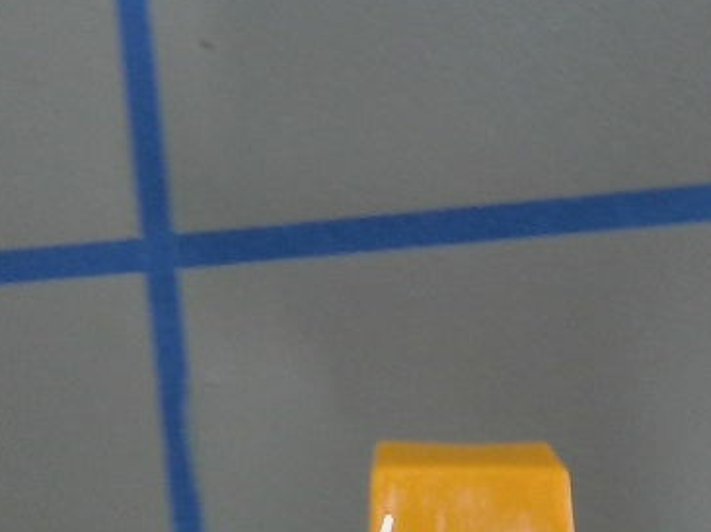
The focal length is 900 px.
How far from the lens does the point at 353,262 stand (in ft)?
0.825

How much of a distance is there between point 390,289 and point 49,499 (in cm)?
12.1

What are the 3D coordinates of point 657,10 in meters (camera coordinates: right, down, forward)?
(0.079, -0.067, 0.232)

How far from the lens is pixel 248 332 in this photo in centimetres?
25.9

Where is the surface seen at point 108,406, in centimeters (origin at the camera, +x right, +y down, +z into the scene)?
(-7.2, 4.1, 26.7)

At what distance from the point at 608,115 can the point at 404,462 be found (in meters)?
0.132

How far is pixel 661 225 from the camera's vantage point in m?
0.235

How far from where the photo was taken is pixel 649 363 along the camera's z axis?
23.8cm

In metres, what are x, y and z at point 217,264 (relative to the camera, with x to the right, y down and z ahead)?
(-0.039, -0.001, 0.259)

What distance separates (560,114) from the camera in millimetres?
238

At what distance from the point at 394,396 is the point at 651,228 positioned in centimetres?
8.3

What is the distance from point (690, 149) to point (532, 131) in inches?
1.63

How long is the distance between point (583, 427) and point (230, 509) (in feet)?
0.338

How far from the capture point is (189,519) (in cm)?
26.5

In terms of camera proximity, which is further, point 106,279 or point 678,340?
point 106,279

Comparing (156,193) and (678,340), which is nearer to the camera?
(678,340)

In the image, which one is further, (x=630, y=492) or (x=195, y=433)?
(x=195, y=433)

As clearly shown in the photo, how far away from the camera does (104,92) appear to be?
0.262 m

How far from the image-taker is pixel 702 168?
0.763 feet

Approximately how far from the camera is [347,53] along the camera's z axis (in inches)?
9.77
